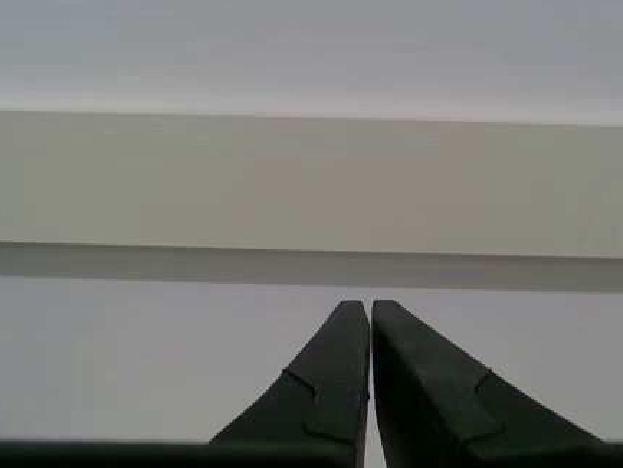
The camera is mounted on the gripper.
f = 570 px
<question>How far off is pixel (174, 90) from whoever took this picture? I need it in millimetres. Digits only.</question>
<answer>477</answer>
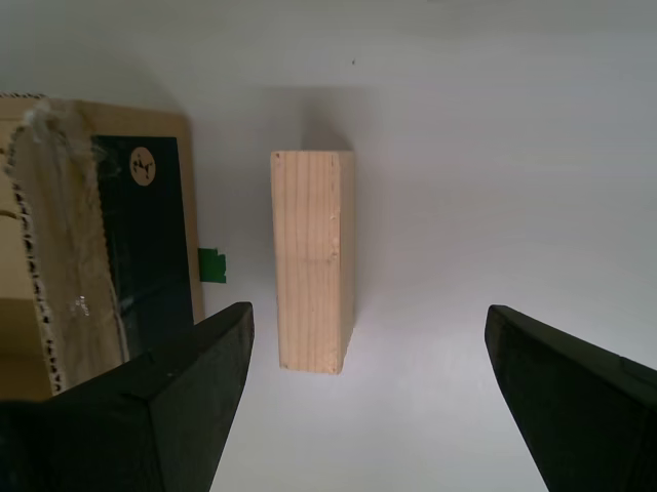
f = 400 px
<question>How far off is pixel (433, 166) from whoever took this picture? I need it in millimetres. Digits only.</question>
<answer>251</answer>
